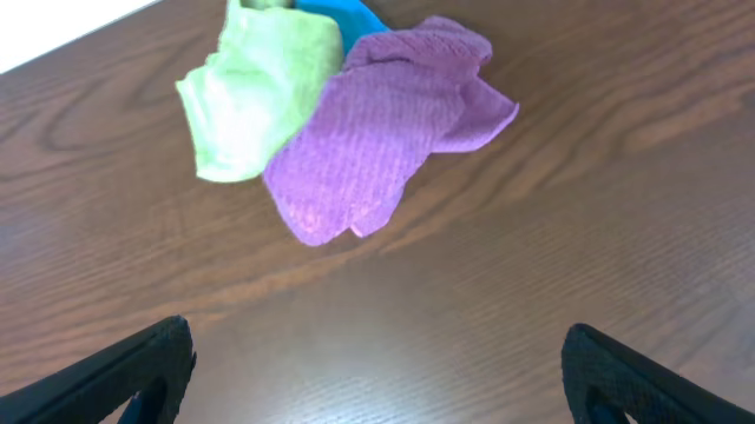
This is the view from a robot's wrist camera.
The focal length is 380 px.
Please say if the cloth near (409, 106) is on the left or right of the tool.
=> right
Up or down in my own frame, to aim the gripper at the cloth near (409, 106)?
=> Up
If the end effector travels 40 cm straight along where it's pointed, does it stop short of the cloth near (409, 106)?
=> No
